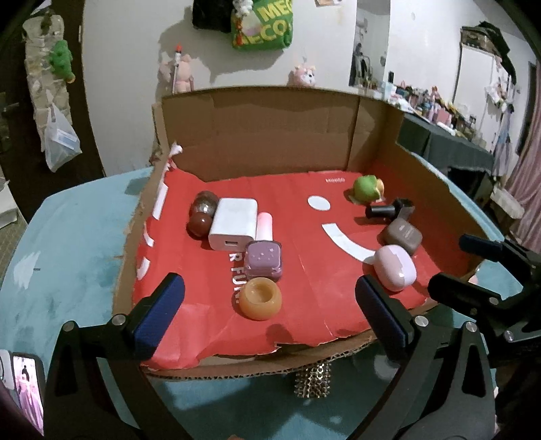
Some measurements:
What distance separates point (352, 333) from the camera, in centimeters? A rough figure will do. 14
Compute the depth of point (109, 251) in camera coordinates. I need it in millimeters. 197
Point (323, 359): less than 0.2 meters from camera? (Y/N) Y
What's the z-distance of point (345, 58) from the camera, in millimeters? 1000
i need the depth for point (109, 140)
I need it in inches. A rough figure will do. 41
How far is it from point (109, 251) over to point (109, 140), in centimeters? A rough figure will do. 135
